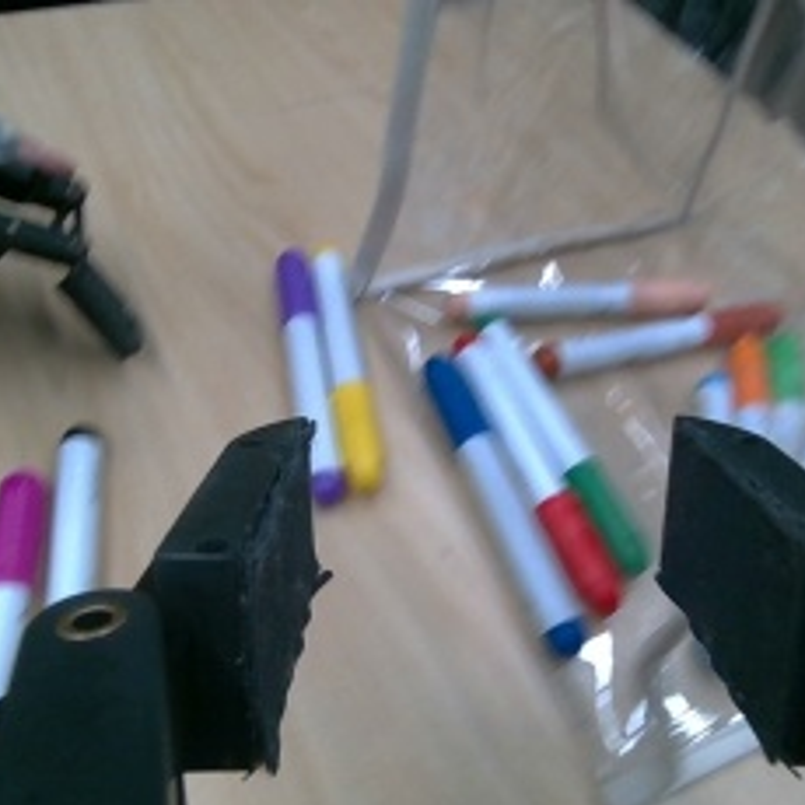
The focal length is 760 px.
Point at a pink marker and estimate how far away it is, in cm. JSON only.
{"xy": [15, 526], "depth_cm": 25.6}
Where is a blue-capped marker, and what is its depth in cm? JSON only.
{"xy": [537, 575], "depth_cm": 27.1}
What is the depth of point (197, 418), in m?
0.311
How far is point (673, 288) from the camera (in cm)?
37.0
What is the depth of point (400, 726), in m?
0.248
